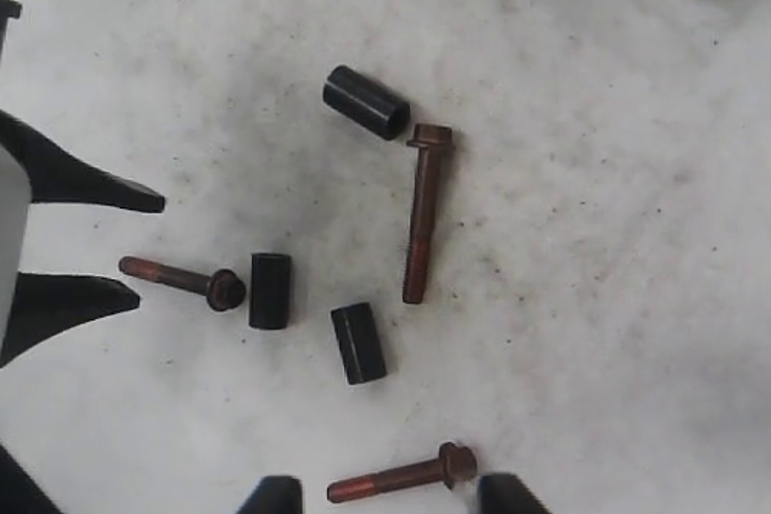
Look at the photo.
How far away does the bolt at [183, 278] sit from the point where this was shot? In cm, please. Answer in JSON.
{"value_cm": 35.8}
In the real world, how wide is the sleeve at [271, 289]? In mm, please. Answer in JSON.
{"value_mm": 18}
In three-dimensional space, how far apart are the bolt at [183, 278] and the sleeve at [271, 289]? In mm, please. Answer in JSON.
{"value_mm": 51}
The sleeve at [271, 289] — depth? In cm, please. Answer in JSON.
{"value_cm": 33.6}
